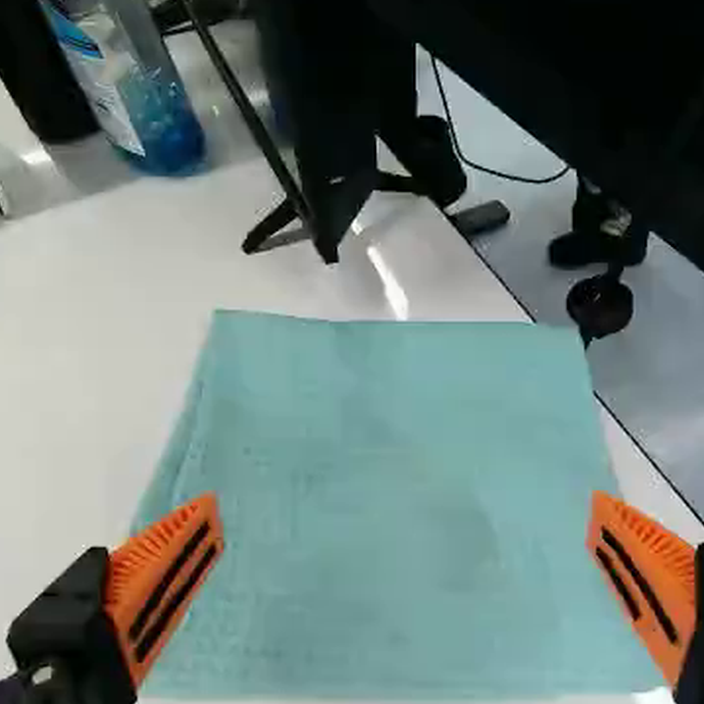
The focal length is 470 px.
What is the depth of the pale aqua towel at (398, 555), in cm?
26.2
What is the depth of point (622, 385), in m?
1.201
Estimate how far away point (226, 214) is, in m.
0.380
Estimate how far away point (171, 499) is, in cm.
26.0
